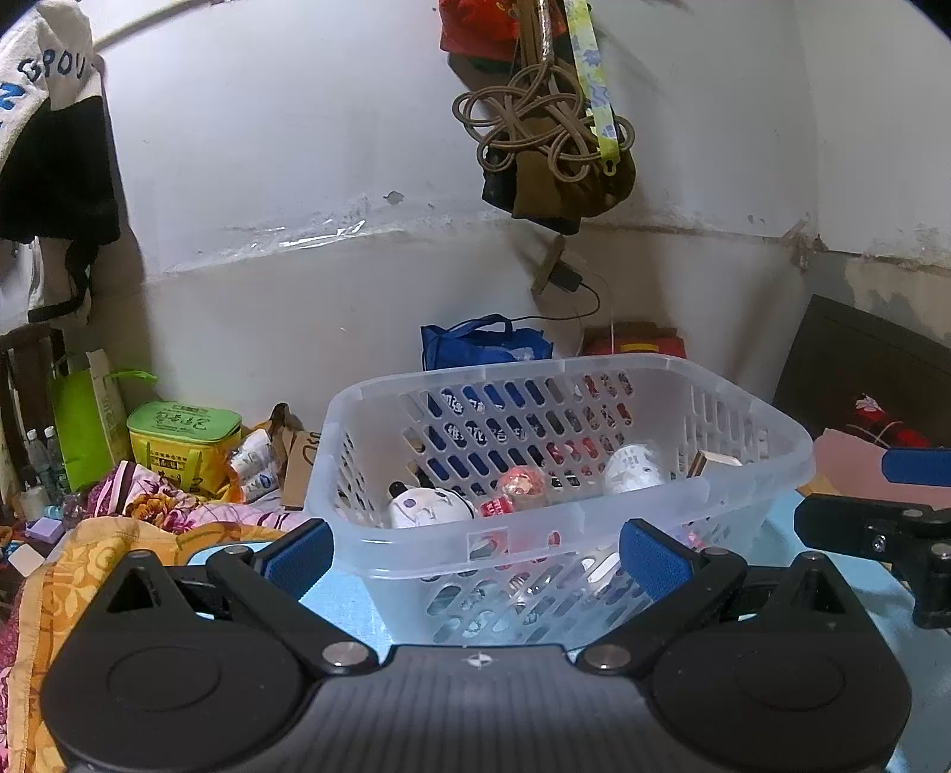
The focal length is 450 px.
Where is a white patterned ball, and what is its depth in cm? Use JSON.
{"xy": [633, 470], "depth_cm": 28.9}
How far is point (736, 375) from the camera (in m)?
1.113
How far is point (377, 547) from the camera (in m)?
0.163
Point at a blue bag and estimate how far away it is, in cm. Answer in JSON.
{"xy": [484, 348], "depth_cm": 86.8}
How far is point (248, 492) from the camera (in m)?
0.895
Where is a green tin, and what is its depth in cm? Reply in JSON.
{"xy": [181, 434], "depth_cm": 81.4}
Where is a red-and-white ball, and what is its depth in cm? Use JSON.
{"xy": [523, 484], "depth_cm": 33.2}
